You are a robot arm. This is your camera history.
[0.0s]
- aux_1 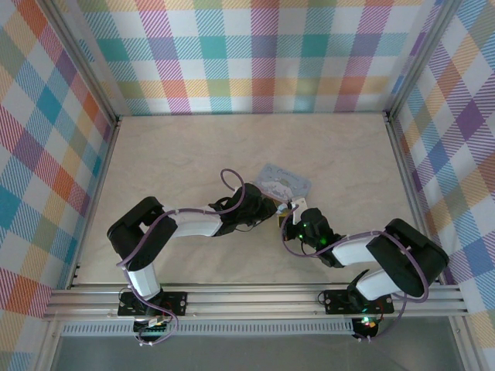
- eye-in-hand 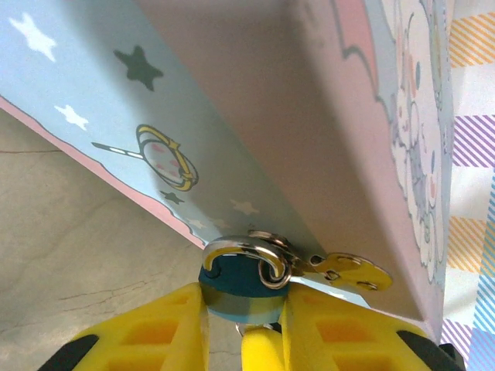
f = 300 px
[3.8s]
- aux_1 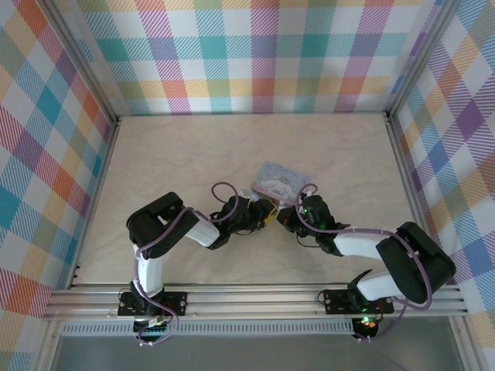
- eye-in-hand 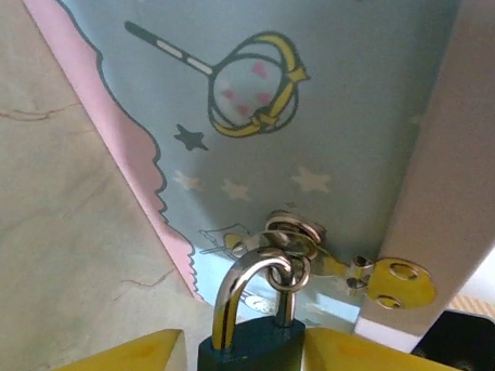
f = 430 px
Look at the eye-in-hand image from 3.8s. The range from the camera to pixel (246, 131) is 6 cm.
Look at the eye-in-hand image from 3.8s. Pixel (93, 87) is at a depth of 7 cm.
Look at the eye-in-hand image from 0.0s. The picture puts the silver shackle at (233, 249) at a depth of 8 cm.
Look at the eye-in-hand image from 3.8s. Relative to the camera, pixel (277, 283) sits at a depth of 8 cm.
